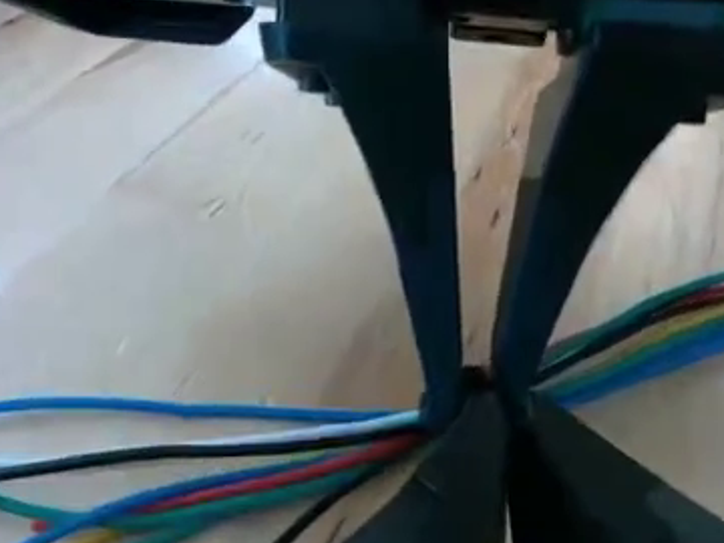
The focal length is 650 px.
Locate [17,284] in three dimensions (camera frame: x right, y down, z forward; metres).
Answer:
(-0.085, 0.004, 0.176)

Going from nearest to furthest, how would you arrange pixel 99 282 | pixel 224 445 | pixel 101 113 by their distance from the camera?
pixel 224 445
pixel 99 282
pixel 101 113

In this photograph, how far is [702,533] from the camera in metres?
0.056

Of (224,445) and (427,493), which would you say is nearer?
(427,493)

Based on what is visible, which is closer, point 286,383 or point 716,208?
point 286,383

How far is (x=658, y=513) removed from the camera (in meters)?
0.061

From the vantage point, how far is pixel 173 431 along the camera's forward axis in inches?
5.74

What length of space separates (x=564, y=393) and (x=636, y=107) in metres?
0.076

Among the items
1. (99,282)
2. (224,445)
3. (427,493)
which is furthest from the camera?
(99,282)

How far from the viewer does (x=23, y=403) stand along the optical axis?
5.92 inches

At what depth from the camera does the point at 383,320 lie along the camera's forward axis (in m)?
0.165

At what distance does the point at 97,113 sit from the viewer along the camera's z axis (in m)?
0.225

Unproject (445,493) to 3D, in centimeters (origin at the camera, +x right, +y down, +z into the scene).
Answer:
(0.9, 2.4, 6.8)

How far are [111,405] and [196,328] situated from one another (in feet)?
0.085

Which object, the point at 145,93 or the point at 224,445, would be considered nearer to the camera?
the point at 224,445

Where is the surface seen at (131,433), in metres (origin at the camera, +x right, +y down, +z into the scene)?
(-0.049, 0.035, 0.146)

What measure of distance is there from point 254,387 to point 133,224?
2.59 inches

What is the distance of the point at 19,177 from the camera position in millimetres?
203

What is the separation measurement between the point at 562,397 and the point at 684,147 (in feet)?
0.384

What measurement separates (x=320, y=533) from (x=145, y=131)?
14.4 cm

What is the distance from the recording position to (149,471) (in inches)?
5.51

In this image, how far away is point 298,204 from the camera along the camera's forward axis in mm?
195

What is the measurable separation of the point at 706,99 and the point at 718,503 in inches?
3.45
